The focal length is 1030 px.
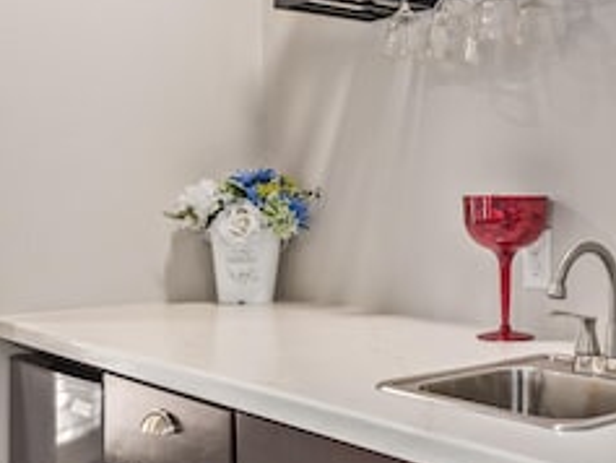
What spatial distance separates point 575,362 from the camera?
1.60 metres

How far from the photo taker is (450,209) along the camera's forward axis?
2177 millimetres

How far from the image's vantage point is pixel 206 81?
267cm

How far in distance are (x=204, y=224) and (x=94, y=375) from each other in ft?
1.87

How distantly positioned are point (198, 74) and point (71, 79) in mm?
326

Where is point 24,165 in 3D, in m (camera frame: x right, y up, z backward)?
(-0.60, 0.15, -2.40)

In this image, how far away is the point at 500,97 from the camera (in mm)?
2040

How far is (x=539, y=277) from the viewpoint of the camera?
75.9 inches

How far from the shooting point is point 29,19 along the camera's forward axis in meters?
2.40

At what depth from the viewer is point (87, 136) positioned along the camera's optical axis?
2.48 meters

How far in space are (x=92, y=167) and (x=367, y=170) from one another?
629 millimetres

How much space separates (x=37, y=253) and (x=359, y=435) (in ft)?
4.24

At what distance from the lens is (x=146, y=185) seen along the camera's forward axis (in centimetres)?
258

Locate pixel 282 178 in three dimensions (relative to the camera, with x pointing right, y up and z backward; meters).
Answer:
(-0.06, 0.13, -2.55)

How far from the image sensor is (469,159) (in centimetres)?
212

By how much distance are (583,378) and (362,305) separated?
0.89 metres

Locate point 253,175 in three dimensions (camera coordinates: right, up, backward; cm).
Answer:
(-12, 13, -252)

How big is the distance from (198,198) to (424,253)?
0.58 m
